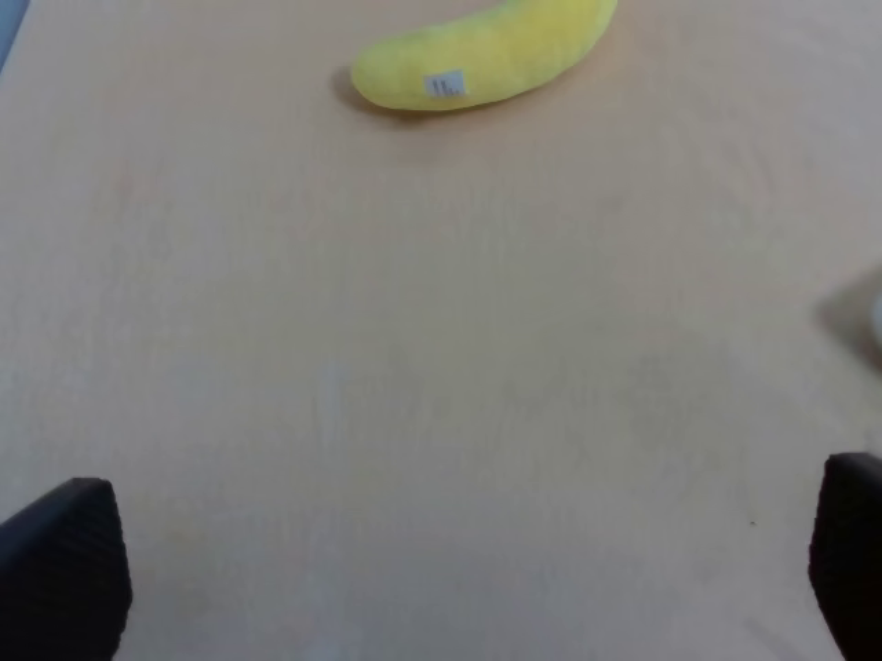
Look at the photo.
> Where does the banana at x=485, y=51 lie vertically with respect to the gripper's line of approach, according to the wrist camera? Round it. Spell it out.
up: three centimetres
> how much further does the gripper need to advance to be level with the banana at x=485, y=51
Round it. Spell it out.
thirty-seven centimetres
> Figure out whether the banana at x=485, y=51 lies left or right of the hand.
right
